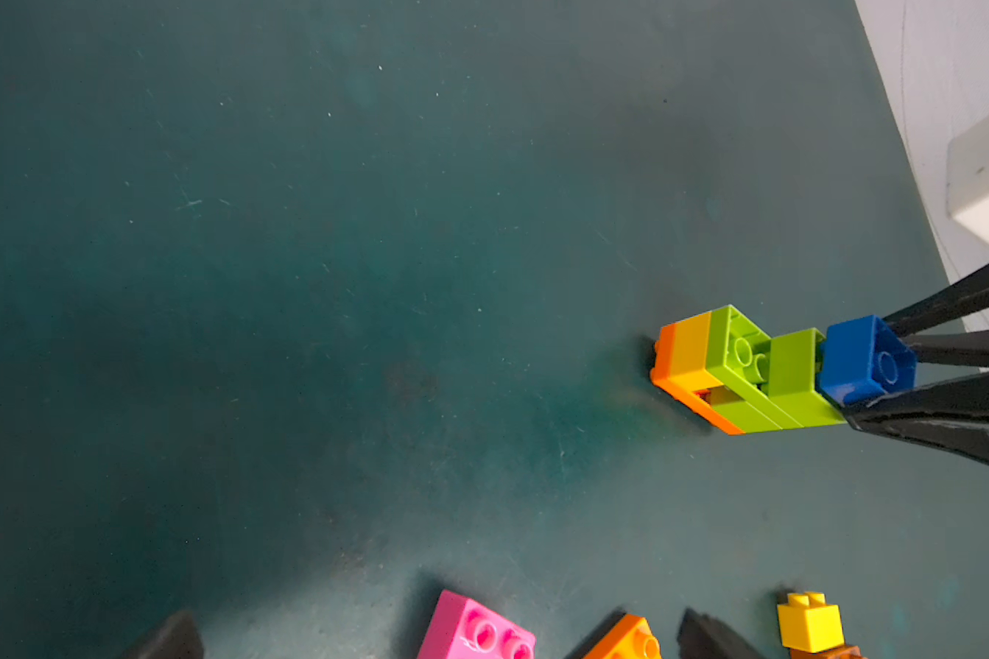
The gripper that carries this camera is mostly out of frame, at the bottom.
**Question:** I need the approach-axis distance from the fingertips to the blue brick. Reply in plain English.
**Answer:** Looks like 110 mm.

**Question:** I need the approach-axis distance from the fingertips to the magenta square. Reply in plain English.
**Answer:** Looks like 41 mm.

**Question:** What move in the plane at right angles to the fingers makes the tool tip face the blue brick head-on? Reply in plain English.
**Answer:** Correction is 168 mm to the right and 1 mm up.

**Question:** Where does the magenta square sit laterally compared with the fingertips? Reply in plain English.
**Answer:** Something like 11 mm to the right.

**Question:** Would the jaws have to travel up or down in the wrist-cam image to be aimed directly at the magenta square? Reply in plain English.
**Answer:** Head down to aim at the magenta square.

